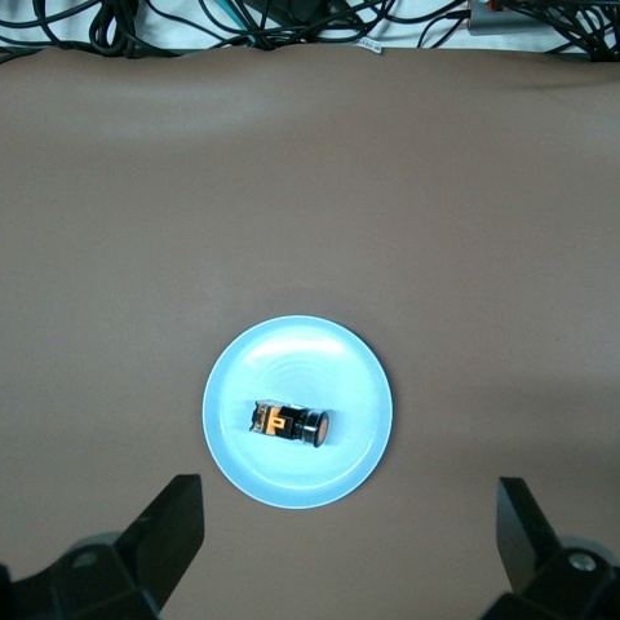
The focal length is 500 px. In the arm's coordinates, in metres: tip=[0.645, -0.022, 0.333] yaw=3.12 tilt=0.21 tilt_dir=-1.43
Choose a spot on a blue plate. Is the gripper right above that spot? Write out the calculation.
Blue plate: at (309, 362)
Going straight down, the gripper lands at: (384, 419)
Error right in the picture ≈ -0.074 m
Error up in the picture ≈ 0.056 m
Picture right, in the arm's axes = (cos(yaw), sin(yaw)) = (cos(3.12), sin(3.12)) = (-1.000, 0.022)
Picture up, in the arm's axes = (-sin(yaw), cos(yaw)) = (-0.022, -1.000)
Move = error right × picture right + error up × picture up = -0.074 × (-1.000, 0.022) + 0.056 × (-0.022, -1.000) = (0.073, -0.058) m
New position = tip + move = (0.645, -0.022) + (0.073, -0.058) = (0.718, -0.080) m
Distance to move = √(0.073² + (-0.058)²) = 0.093 m
Lined up (within 0.02 m)? 0.093 ≥ 0.02, so no
